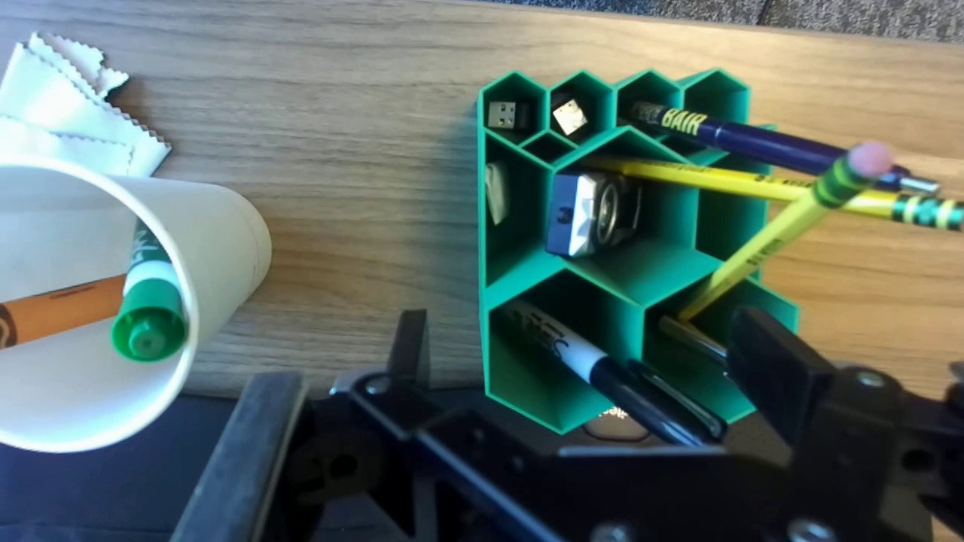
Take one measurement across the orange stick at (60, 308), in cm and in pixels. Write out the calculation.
True size ~ 1.4 cm
Endpoints: (56, 291), (66, 331)
Size in the image = sqrt((66 - 56)**2 + (331 - 291)**2) = 41 px
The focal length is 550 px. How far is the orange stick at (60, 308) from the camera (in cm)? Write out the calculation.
Distance from the camera = focal length * true size / size in the image = 550 * 1.4 / 41 = 18.8 cm
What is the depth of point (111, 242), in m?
0.236
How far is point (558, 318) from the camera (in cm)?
23.2
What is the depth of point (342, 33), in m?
0.248
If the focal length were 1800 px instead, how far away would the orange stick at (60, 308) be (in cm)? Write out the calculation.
Distance from the camera = focal length * true size / size in the image = 1800 * 1.4 / 41 = 61.5 cm
